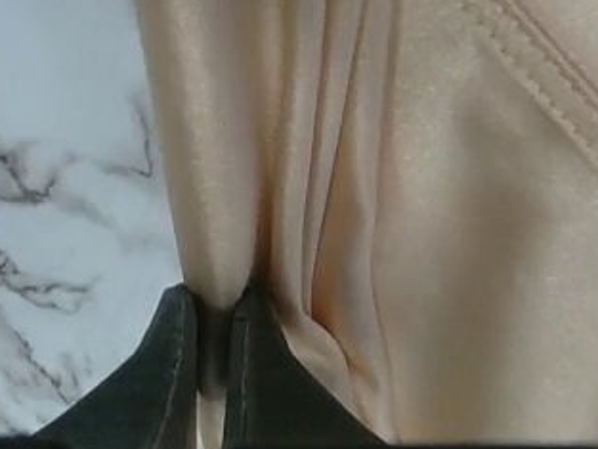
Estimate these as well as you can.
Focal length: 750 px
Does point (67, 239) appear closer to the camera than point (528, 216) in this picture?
nope
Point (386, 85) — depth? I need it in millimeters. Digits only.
136
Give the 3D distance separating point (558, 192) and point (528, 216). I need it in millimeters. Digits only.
7
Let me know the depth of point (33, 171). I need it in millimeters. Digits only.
162
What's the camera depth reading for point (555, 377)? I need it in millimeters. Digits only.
154
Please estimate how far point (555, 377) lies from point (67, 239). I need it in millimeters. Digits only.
108
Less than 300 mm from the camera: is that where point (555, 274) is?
yep
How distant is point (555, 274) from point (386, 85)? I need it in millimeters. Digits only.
48
